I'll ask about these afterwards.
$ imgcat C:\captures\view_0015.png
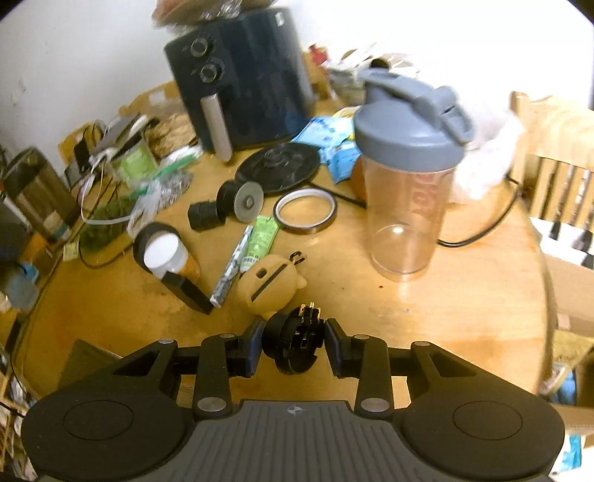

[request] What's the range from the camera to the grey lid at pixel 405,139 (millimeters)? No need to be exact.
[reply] Somewhere near 150 mm.
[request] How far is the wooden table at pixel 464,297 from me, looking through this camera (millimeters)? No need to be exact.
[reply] About 254 mm.
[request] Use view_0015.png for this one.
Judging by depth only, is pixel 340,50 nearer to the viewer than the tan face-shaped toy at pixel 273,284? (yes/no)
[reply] No.
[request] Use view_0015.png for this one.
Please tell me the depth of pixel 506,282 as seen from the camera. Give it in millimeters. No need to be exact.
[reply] Looks like 250 mm.
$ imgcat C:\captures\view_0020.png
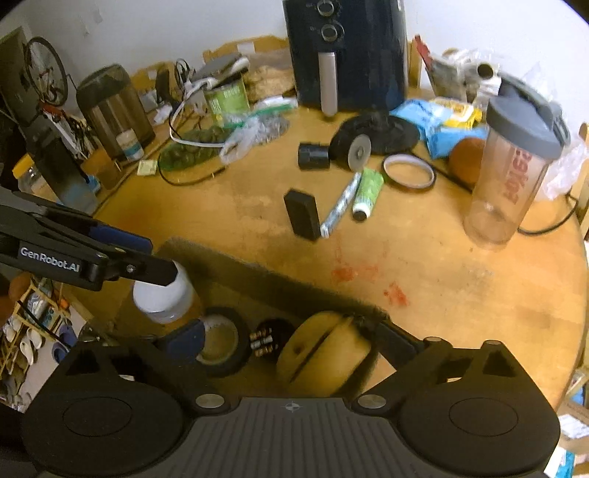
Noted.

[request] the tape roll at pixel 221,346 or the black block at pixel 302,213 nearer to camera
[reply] The tape roll, it seems.
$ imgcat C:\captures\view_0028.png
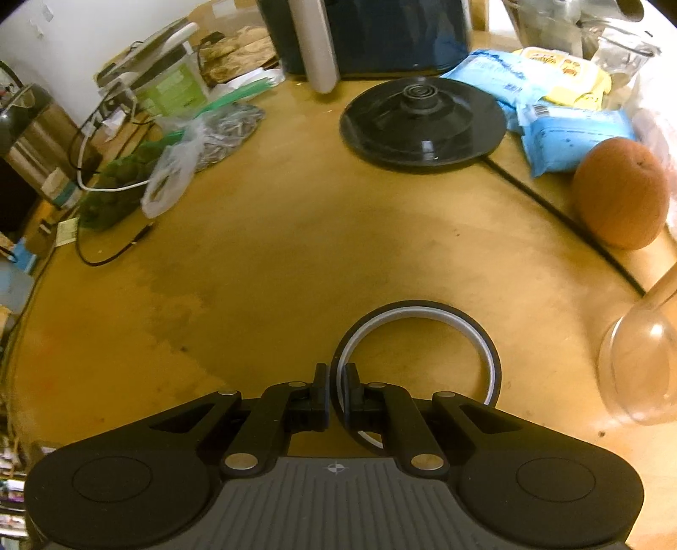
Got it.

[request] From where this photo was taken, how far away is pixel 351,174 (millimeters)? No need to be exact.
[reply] It's about 232 mm away.
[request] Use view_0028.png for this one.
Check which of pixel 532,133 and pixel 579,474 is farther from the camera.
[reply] It's pixel 532,133.
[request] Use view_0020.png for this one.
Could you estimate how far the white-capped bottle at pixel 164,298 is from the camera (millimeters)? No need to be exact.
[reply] Around 223 mm.
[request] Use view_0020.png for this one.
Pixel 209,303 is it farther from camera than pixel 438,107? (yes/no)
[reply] No.
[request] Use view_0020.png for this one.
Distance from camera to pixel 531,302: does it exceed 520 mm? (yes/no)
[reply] No.
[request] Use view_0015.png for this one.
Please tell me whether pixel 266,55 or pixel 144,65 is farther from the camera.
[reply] Pixel 144,65 sits farther back.
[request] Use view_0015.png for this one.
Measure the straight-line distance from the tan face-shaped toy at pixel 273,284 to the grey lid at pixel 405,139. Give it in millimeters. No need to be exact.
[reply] About 185 mm apart.
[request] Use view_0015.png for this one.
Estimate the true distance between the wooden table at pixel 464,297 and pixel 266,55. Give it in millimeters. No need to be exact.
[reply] About 455 mm, straight-line.
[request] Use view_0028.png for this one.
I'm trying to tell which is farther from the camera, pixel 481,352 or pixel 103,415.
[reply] Pixel 103,415 is the farther one.
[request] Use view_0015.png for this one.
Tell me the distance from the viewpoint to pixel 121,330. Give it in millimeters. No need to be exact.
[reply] About 315 mm from the camera.
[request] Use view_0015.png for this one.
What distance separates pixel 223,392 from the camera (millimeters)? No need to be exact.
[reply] About 63 mm.
